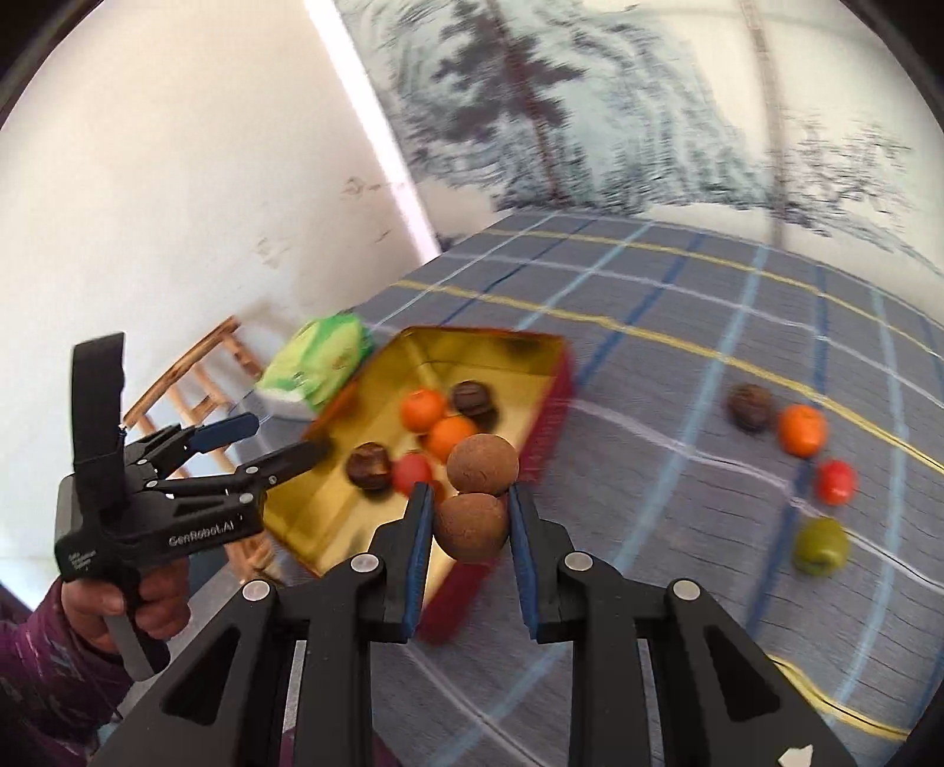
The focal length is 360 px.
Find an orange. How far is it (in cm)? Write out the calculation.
Position in the image: (424, 406)
Endpoints: (404, 426), (440, 392)
Span in the image = sqrt((440 - 404)^2 + (426 - 392)^2) = 50 px
Actual span ≈ 4.1 cm
Distance from the camera = focal length * actual span / span in the image = 360 * 4.1 / 50 = 29.5 cm
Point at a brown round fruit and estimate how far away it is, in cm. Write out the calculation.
Position in the image: (483, 462)
Endpoints: (447, 461), (518, 466)
Span in the image = sqrt((518 - 447)^2 + (466 - 461)^2) = 71 px
Actual span ≈ 2.6 cm
Distance from the camera = focal length * actual span / span in the image = 360 * 2.6 / 71 = 13.2 cm
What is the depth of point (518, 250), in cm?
55.8
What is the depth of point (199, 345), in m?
0.701
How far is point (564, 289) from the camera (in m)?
0.425
